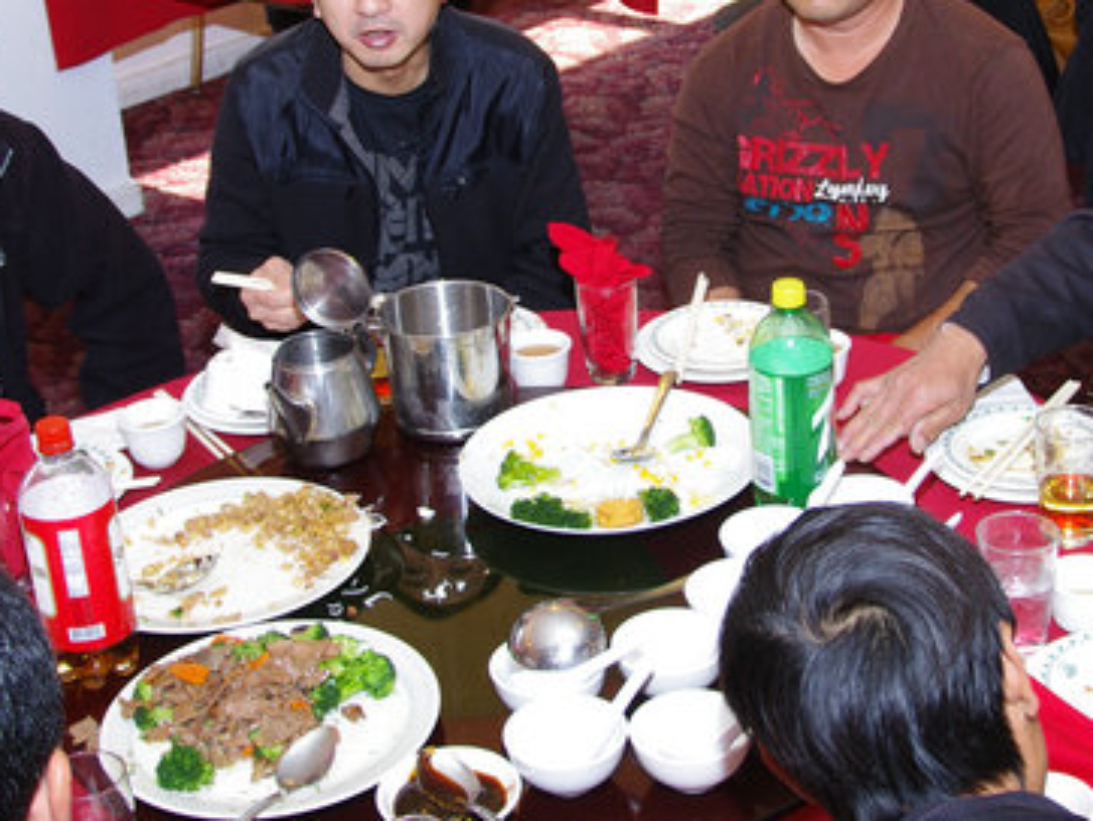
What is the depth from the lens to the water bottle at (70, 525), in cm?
199.8
